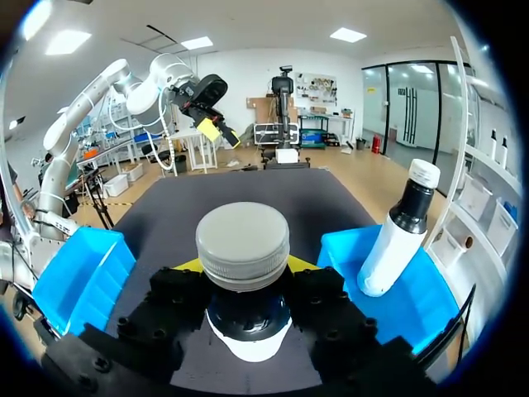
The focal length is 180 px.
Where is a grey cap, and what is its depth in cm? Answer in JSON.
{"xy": [243, 240], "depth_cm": 7.3}
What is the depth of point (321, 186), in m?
0.514
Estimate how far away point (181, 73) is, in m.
0.325
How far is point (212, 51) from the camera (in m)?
3.010
